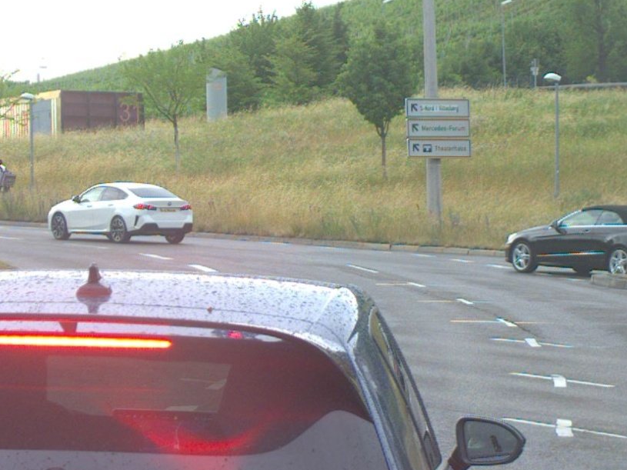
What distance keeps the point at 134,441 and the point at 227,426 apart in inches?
8.3

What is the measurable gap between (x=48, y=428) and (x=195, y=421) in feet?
2.56

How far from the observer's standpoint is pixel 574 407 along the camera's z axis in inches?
897

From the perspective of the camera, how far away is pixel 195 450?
503cm

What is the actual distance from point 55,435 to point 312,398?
1.63 ft

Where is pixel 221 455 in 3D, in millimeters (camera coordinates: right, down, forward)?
(-168, 403, 4856)

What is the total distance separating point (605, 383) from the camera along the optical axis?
25389mm

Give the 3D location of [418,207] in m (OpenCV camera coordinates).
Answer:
(2.84, -0.75, 71.66)

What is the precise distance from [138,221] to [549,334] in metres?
31.7

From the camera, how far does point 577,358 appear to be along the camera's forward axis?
28786mm

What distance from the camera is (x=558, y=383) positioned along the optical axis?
2551cm

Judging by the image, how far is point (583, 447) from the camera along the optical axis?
63.0 feet

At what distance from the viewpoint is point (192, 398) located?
5073mm

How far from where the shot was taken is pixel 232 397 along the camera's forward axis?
5009 mm

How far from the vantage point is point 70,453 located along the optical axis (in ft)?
16.3

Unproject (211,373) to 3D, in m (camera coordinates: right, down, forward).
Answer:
(-0.20, 0.27, 5.18)
